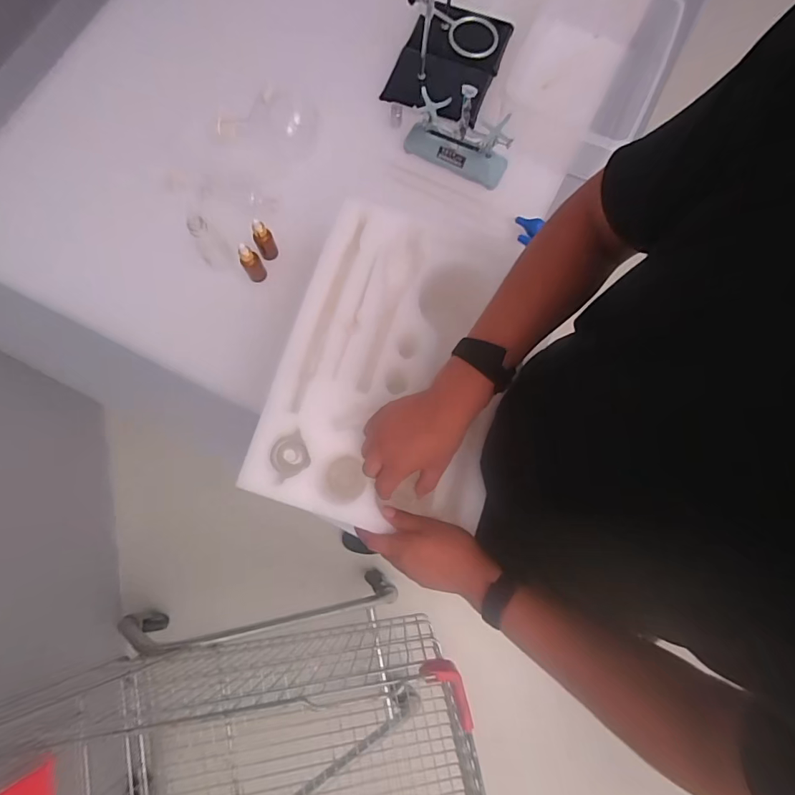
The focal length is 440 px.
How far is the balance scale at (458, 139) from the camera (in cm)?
77.1
